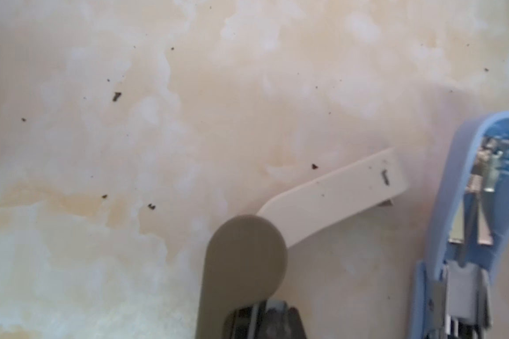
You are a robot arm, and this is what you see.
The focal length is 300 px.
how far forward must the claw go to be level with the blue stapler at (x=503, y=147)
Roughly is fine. about 1 inch
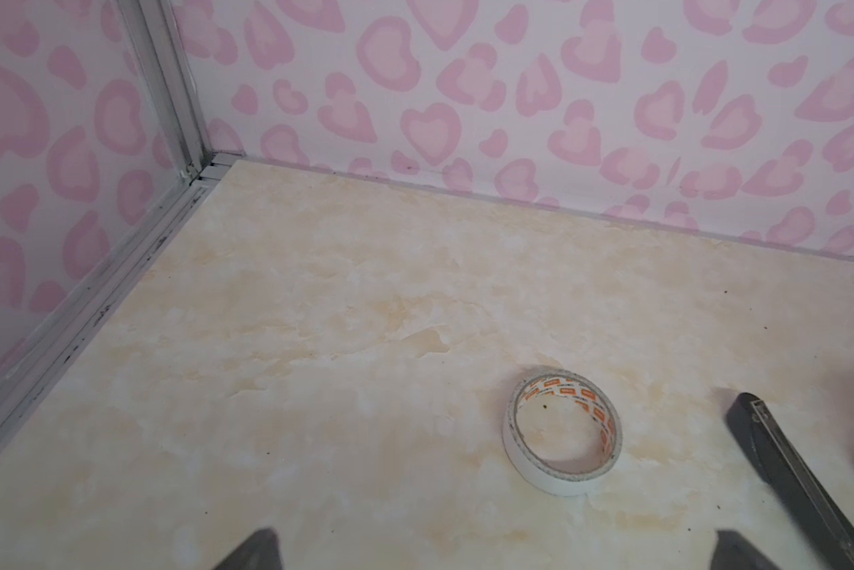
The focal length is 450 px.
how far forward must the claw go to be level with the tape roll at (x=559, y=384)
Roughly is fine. about 10 inches
